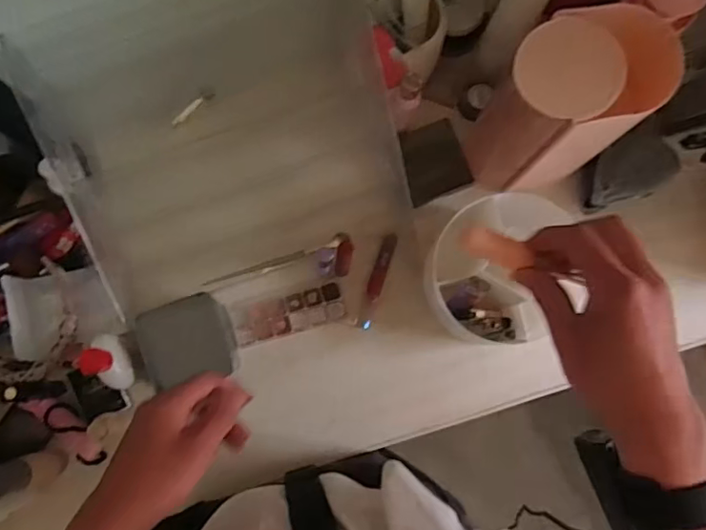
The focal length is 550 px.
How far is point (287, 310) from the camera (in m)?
0.620
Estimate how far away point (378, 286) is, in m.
0.611
